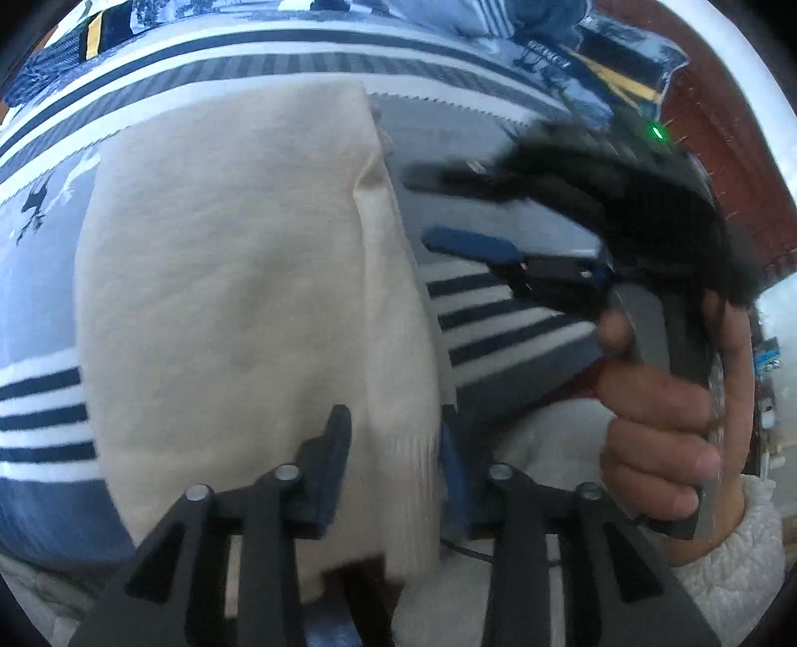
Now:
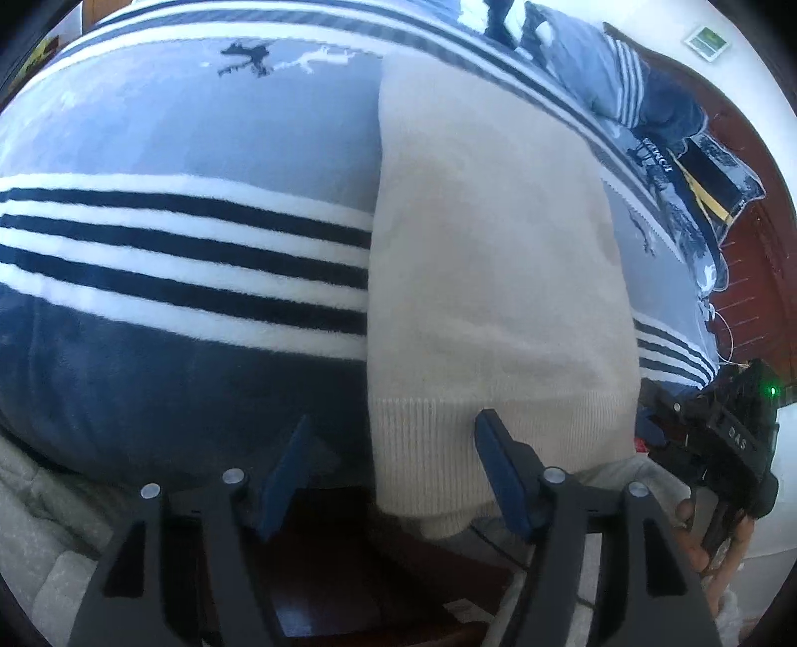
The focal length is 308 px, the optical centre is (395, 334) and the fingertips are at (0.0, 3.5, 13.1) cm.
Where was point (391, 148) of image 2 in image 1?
[82, 272]
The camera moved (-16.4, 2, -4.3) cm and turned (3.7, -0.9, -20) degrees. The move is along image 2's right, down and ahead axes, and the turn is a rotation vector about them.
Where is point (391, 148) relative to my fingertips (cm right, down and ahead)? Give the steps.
Same point in image 1: (82, 272)
Lens distortion: too large to triangulate
Depth ~ 15.8 cm
Right of the camera ~ -0.2 cm
Down from the camera ~ -11.0 cm
From the fingertips = (right, down, depth) - fingertips = (-0.2, -11.0, 15.8) - (0.0, 3.5, 13.1) = (-0.2, -14.5, 2.7) cm
Would closing now pinch that exact spot? no
